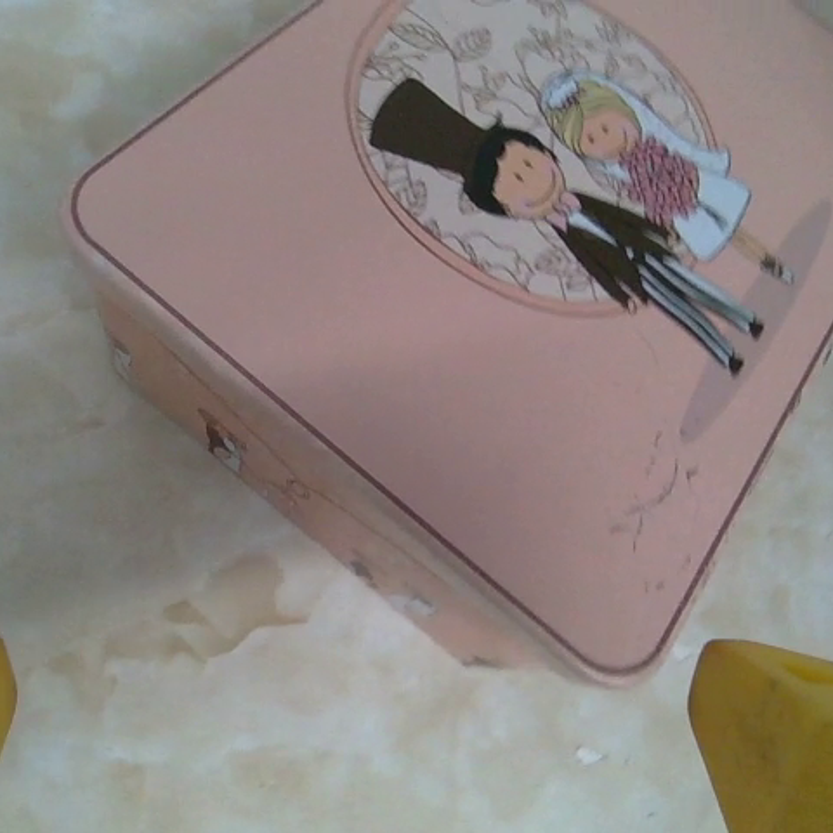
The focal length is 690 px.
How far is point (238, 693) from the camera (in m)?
0.212
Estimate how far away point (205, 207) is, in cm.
16.6
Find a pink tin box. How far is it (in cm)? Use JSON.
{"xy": [490, 278], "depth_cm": 17.6}
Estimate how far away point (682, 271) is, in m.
0.190
